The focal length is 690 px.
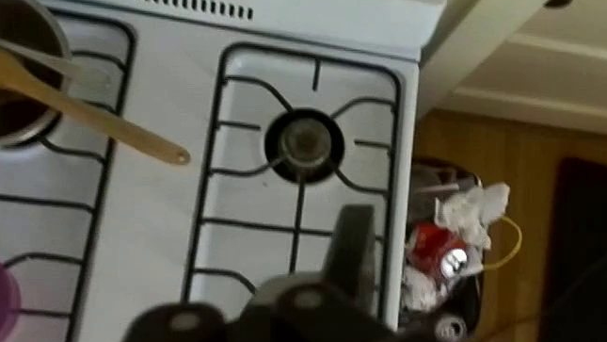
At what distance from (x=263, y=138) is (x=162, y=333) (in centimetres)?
77.5

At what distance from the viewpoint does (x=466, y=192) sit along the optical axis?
44.80 inches

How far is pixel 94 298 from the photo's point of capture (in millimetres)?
813

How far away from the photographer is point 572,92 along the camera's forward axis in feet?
5.418

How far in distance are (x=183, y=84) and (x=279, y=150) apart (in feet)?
0.471

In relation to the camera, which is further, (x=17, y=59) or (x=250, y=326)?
(x=17, y=59)

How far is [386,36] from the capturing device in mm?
901

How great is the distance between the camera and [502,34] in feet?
3.195

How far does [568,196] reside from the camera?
1.913 m

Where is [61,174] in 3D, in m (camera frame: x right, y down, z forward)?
(-0.269, 0.003, 0.846)

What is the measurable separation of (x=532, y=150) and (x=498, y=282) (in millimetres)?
406

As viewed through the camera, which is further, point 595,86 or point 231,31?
point 595,86

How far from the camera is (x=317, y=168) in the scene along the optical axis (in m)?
0.867

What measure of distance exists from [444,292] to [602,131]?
105.5 centimetres

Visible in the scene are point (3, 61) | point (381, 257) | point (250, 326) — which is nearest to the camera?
point (250, 326)

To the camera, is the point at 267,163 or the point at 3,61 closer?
the point at 3,61

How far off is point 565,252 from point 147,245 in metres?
1.392

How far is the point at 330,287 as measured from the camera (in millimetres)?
121

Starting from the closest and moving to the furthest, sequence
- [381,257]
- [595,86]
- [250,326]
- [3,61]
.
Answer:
[250,326]
[3,61]
[381,257]
[595,86]

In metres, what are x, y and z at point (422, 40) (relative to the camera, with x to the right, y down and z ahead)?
(0.157, -0.174, 0.902)

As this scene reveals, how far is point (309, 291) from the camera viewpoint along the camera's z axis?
118 mm

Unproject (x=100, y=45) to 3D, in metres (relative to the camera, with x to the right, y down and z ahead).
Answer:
(-0.240, -0.152, 0.887)

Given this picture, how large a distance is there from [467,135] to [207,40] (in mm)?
1191
